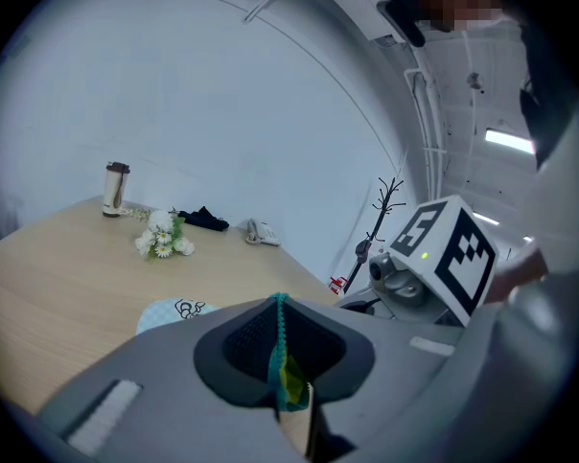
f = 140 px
Relative to the camera, point (250, 242) sits at a depth of 0.7 metres.
The camera sees point (345, 276) at a depth of 2.0 metres.
The depth of point (224, 218) is 0.8 metres.
The picture puts point (401, 170) at a depth of 2.1 metres.
